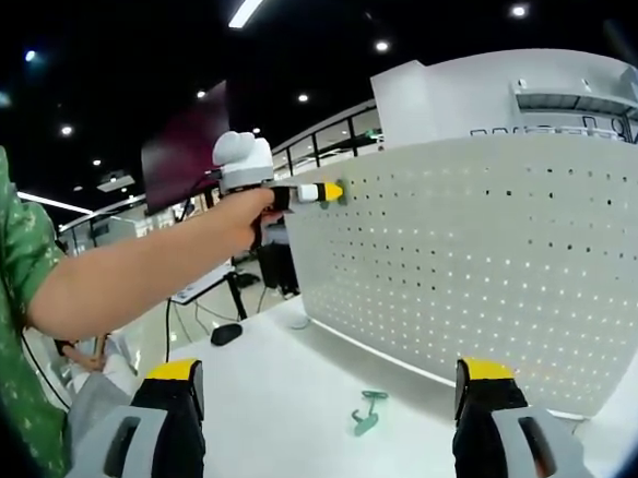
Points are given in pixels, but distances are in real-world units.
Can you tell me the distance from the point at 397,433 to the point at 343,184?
1.306 ft

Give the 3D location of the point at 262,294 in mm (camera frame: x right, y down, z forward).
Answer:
(-733, 706, 2870)

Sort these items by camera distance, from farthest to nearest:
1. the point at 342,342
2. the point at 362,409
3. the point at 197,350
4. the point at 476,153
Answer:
1. the point at 197,350
2. the point at 342,342
3. the point at 362,409
4. the point at 476,153

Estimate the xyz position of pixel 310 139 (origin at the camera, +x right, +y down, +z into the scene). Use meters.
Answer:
(-0.190, -2.152, 4.642)

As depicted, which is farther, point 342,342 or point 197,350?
point 197,350

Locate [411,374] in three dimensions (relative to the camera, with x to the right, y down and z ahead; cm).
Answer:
(16.3, 24.0, 33.5)

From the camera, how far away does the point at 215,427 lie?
26.7 centimetres

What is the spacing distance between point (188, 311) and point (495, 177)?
336.1 cm

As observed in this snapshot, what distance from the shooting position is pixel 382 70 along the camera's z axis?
2523 millimetres

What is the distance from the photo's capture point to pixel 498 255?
0.668ft

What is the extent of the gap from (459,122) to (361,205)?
2.56 meters

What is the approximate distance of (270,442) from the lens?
241 millimetres

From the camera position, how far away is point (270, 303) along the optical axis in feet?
8.41

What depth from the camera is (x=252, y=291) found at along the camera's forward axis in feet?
9.95

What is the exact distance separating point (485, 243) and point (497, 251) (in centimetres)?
1.8

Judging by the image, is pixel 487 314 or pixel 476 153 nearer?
pixel 476 153

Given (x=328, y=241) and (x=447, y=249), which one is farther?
(x=328, y=241)

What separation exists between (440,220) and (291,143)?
5.28 metres

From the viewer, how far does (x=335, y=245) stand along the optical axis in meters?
0.43

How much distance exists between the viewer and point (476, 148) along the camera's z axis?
195 millimetres

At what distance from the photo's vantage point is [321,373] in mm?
390

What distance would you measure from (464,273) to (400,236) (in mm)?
106

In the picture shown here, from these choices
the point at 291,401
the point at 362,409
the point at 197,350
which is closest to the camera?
the point at 362,409
